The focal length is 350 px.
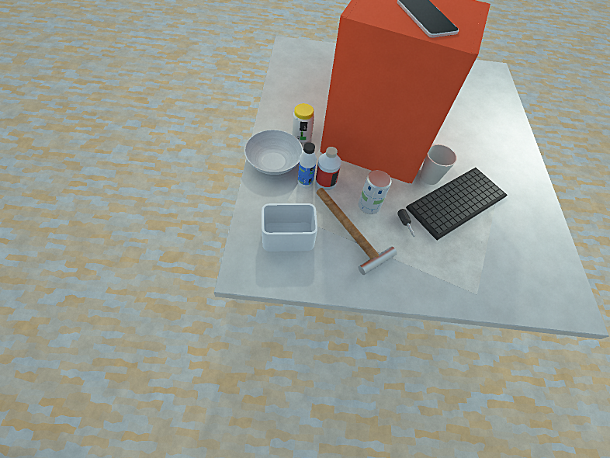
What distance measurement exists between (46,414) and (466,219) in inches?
65.91

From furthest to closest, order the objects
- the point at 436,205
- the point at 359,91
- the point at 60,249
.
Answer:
1. the point at 60,249
2. the point at 436,205
3. the point at 359,91

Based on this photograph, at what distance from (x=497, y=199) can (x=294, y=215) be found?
623 millimetres

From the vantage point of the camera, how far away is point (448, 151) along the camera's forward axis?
1.050m

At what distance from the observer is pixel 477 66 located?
1.456 m

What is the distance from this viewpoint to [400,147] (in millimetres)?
994

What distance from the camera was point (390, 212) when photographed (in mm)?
1023

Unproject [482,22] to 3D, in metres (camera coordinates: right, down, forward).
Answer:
(0.406, -0.474, 0.806)

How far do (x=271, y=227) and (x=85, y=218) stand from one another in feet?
4.437

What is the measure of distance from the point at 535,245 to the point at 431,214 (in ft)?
0.991

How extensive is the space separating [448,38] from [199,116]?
1852 millimetres

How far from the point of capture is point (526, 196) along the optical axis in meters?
1.095

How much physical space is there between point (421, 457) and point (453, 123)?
1272 mm

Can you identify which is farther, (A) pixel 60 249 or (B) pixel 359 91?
(A) pixel 60 249

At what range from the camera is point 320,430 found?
1.385m

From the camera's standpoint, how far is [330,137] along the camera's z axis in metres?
1.064

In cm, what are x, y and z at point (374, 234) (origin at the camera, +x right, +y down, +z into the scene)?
(19.3, 1.6, 97.8)

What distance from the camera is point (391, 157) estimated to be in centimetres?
103.2

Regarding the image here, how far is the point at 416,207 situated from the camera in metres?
1.018

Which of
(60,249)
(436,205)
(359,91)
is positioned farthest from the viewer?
(60,249)

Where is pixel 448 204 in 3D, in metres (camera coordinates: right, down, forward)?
(0.420, -0.072, 1.032)
